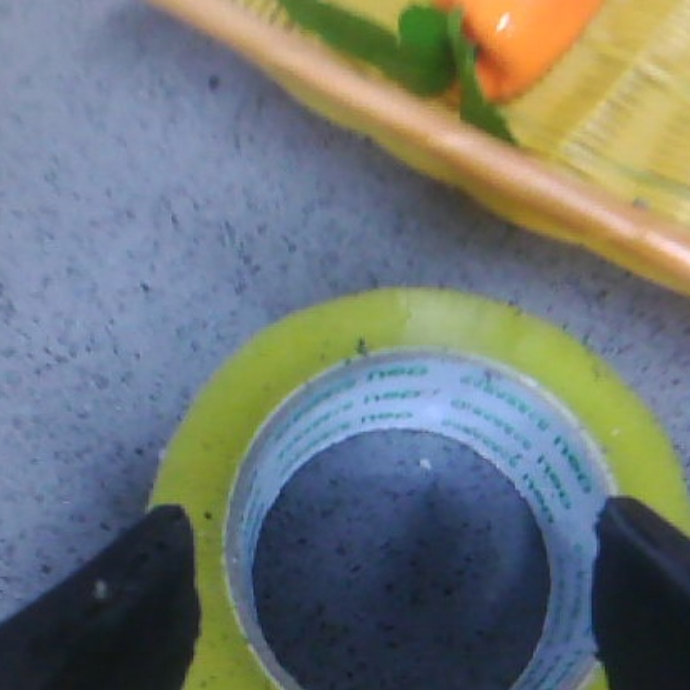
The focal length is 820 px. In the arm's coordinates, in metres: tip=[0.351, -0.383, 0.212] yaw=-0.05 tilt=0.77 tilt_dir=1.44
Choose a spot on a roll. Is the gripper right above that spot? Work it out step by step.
Roll: at (410, 324)
Spot straight below the gripper: (346, 648)
Gap right in the picture ≈ 0.006 m
Gap up in the picture ≈ 0.061 m
Picture right, in the arm's axes = (cos(yaw), sin(yaw)) = (cos(-0.05), sin(-0.05)) = (0.999, -0.050)
Picture up, in the arm's axes = (-sin(yaw), cos(yaw)) = (0.050, 0.999)
Move = gap right × picture right + gap up × picture up = 0.006 × (0.999, -0.050) + 0.061 × (0.050, 0.999) = (0.009, 0.061) m
Goal = tip + move = (0.351, -0.383) + (0.009, 0.061) = (0.360, -0.322) m
Distance to move = √(0.009² + 0.061²) = 0.062 m
Lined up (within 0.02 m)? 0.062 ≥ 0.02, so no
